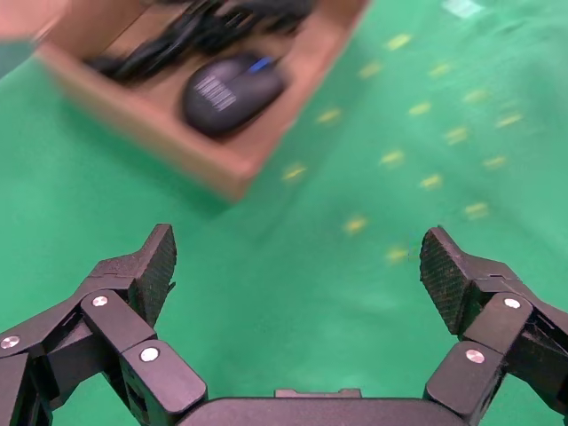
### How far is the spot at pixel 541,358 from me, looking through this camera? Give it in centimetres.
Approximately 10.1 cm.

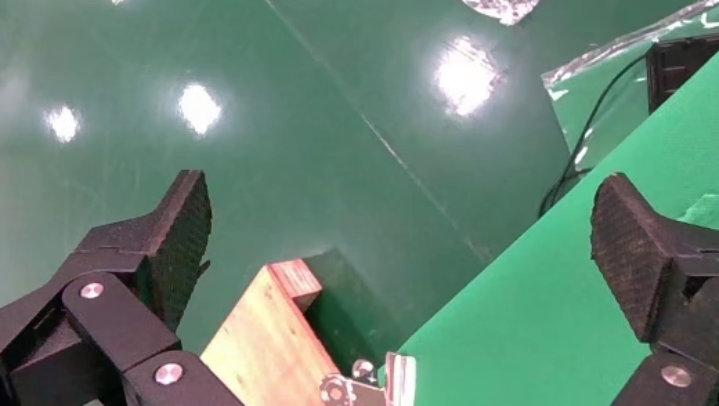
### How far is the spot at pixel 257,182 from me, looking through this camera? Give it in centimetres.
Approximately 44.2 cm.

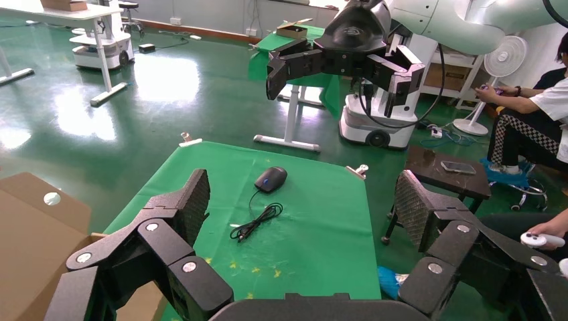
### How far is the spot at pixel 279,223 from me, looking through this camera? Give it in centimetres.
Approximately 65.2 cm.

